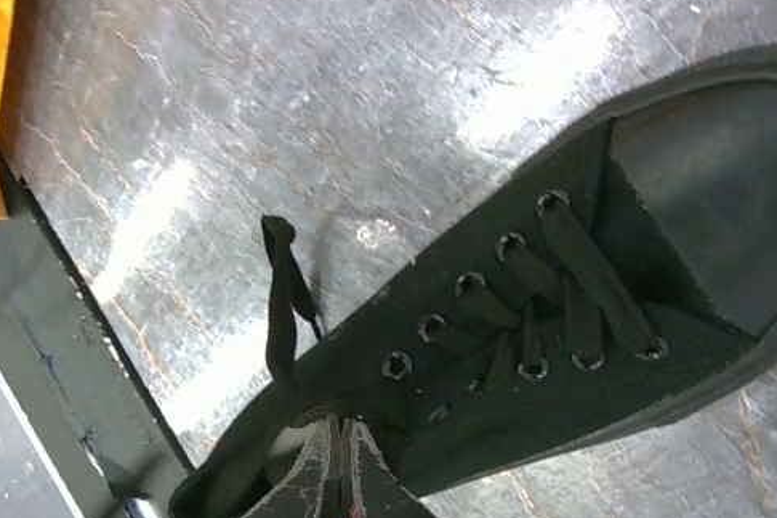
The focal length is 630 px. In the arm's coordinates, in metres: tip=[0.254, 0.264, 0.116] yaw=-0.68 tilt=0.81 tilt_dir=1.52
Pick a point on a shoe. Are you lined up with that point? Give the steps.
Shoe: at (668, 250)
Going straight down, the gripper lands at: (428, 385)
Gap right in the image ≈ 0.061 m
Gap up in the image ≈ 0.043 m
Image right, in the arm's axes = (cos(yaw), sin(yaw)) = (cos(-0.68), sin(-0.68)) = (0.778, -0.629)
Image up, in the arm's axes = (-sin(yaw), cos(yaw)) = (0.629, 0.778)
Move = gap right × image right + gap up × image up = 0.061 × (0.778, -0.629) + 0.043 × (0.629, 0.778) = (0.075, -0.005) m
Target = tip + move = (0.254, 0.264) + (0.075, -0.005) = (0.329, 0.259) m
Distance to move = √(0.075² + (-0.005)²) = 0.075 m
Lined up (within 0.02 m)? 0.075 ≥ 0.02, so no
